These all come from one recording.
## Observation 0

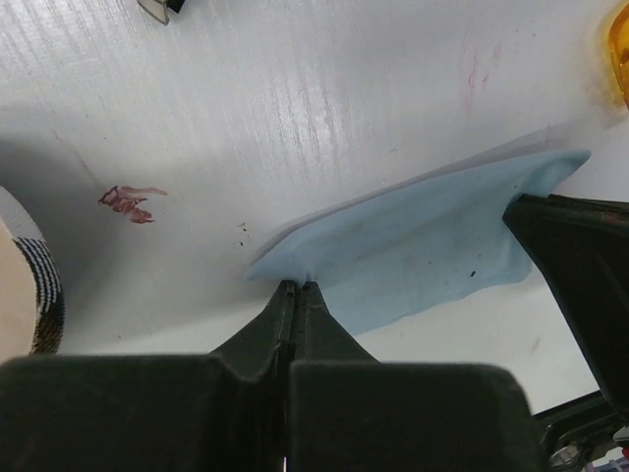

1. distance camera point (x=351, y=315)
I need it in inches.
Estimated at 6.7 in.
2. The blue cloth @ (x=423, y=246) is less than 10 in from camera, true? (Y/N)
Y
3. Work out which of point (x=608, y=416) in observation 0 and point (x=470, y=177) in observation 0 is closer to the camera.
Pretty sure it's point (x=470, y=177) in observation 0.
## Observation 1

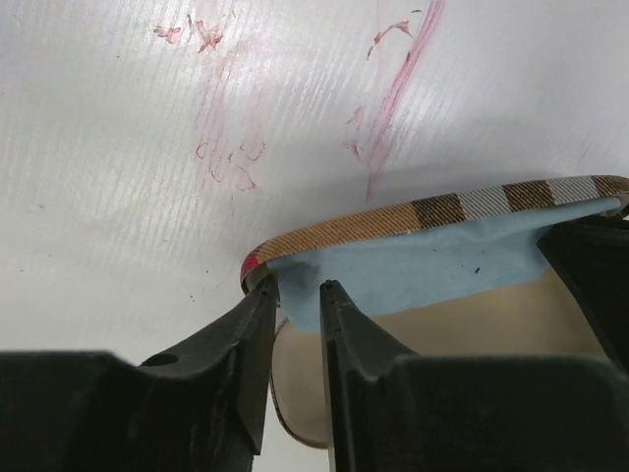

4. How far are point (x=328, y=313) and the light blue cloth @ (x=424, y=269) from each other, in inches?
roughly 3.3 in
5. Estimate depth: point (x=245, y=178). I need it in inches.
I'd say 6.7 in.
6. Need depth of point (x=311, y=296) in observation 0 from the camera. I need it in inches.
4.8 in or so.
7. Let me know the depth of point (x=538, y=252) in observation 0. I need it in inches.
Roughly 5.8 in.
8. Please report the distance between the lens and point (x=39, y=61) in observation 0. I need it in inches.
That's 3.6 in.
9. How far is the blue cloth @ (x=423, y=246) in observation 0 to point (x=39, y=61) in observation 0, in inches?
5.4 in
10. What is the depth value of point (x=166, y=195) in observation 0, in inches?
Around 4.7 in.
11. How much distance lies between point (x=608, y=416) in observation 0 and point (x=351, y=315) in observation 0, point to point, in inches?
My estimate is 10.8 in.
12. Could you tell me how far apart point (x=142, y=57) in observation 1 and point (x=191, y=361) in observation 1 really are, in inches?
Looks like 5.1 in.
